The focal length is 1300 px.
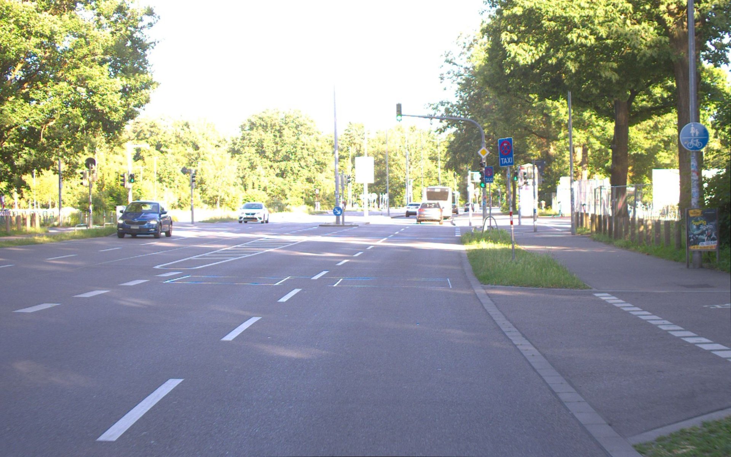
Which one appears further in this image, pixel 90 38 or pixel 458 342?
pixel 90 38

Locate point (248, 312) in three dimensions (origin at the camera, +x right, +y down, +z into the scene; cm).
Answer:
(-159, 122, 1811)

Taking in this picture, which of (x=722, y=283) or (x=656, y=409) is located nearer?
(x=656, y=409)

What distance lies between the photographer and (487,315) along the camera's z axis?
59.2ft

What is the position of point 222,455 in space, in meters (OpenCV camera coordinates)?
(-0.85, 1.40, 7.94)

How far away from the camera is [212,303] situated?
1938cm

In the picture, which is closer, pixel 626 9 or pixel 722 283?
pixel 722 283

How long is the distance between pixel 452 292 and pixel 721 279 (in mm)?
5336

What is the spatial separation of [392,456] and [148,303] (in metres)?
11.4

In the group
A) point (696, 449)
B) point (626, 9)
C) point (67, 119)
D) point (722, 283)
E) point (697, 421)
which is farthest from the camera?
point (67, 119)

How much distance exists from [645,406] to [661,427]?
2.90 ft

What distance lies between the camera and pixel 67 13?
5728 centimetres

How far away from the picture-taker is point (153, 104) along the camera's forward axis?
5875 centimetres

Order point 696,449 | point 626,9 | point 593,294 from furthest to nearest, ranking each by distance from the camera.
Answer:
point 626,9, point 593,294, point 696,449

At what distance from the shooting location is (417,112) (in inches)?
2371

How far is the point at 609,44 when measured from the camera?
40.5 m

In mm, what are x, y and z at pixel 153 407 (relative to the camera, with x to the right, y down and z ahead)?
(-1553, 1354, 9672)

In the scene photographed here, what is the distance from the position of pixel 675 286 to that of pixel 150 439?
15.8m

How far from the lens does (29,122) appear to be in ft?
181

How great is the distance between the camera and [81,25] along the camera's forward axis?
5367 cm

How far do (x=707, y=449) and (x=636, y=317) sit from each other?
935 cm

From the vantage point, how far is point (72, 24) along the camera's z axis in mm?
50587

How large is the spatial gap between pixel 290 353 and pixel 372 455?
5240mm
